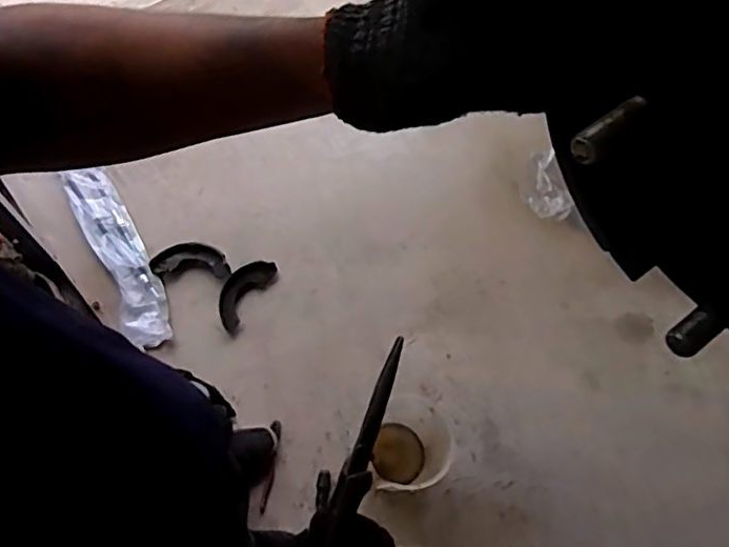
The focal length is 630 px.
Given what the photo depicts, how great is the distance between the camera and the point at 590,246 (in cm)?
171.4

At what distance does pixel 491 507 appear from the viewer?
1.456m

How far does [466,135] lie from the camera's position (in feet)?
5.907

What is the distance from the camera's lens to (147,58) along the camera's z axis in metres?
0.323

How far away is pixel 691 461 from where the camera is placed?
1492 millimetres

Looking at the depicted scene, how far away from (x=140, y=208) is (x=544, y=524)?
1.285 m

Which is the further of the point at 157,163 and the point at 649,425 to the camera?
the point at 157,163

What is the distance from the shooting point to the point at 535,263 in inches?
67.06

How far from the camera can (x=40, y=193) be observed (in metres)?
1.648

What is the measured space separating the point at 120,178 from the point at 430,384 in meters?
1.006

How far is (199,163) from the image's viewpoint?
66.72 inches

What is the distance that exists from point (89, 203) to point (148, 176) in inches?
6.81

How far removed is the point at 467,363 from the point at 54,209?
117.8 cm

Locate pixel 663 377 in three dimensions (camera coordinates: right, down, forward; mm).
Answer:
(732, 255, 1583)

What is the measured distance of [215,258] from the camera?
1596mm

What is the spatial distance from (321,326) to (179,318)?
359 mm

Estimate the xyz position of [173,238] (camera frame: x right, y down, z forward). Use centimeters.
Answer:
(-51.0, -9.4, 164.1)

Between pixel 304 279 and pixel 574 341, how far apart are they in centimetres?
71.2

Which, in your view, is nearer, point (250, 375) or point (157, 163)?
point (250, 375)

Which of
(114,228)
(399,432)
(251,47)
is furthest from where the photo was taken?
(114,228)

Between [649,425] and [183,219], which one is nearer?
[649,425]

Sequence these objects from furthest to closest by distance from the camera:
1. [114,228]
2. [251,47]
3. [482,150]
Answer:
1. [482,150]
2. [114,228]
3. [251,47]

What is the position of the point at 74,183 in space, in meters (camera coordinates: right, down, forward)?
(-0.776, -0.240, 1.632)
